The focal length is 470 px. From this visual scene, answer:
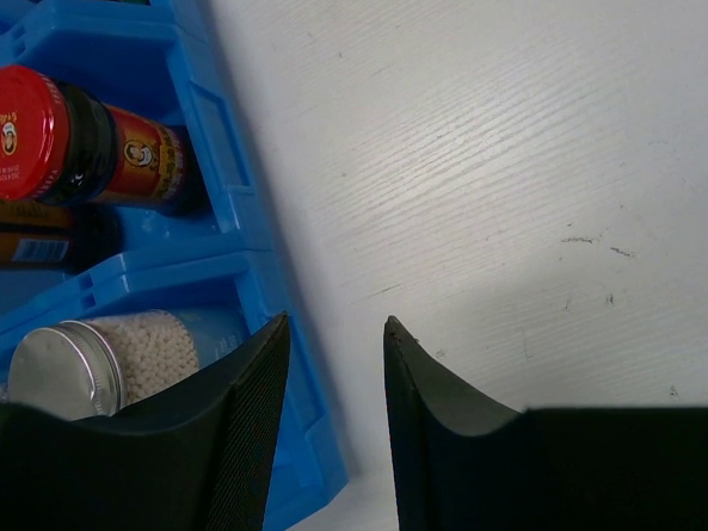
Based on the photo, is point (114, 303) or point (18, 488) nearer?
point (18, 488)

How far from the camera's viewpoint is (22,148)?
0.735 feet

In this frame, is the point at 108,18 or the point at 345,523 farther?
the point at 345,523

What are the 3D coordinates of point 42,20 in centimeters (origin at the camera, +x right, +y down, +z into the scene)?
(-17.1, -13.4, 25.7)

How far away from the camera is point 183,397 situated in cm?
8.4

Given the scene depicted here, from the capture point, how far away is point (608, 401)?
0.249 meters

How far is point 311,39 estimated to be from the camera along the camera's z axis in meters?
0.320

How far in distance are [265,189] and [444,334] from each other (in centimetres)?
16.0

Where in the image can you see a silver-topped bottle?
(63, 370)

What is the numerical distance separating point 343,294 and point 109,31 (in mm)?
207

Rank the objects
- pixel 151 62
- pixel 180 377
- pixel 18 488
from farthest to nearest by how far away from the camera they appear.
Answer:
pixel 151 62, pixel 180 377, pixel 18 488

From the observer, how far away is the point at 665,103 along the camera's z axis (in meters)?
0.240

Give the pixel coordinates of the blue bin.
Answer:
(153, 278)

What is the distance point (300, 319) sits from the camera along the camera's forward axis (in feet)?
1.060

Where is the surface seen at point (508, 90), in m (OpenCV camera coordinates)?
(0.089, -0.101, 0.270)

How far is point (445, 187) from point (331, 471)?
18.1 cm

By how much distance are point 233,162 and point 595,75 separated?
0.216 m

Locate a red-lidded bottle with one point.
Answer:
(45,119)

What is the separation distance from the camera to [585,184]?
254 mm

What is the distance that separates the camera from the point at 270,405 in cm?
11.4
